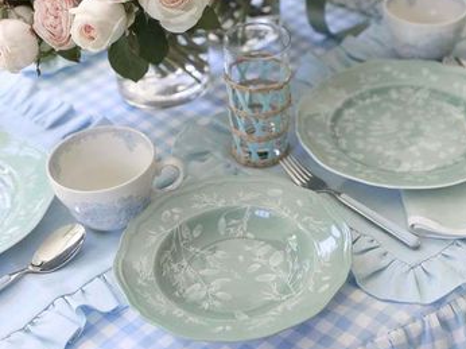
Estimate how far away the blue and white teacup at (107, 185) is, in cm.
97.8
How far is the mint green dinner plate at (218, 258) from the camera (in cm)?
88.9
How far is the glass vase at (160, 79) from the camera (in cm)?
116.9
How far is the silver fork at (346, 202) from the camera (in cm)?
97.8
